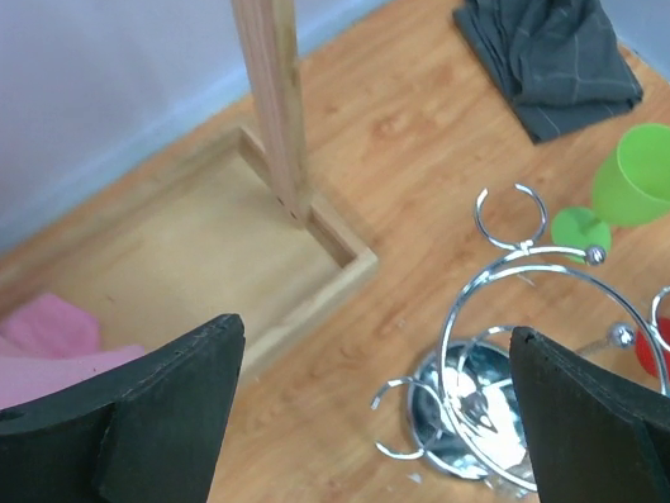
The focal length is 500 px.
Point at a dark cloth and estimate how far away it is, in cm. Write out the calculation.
Location: (537, 27)
Opposite edges: (484, 66), (606, 18)
Apparent size = √((606 - 484)² + (66 - 18)²) = 131 px
Actual size ≈ 18.1 cm
Depth = focal length · actual size / apparent size = 500 · 18.1 / 131 = 69.1 cm
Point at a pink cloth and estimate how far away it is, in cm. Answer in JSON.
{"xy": [44, 369], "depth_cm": 29.8}
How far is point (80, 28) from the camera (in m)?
0.457
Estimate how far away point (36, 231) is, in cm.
56.9
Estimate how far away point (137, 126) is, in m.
0.594
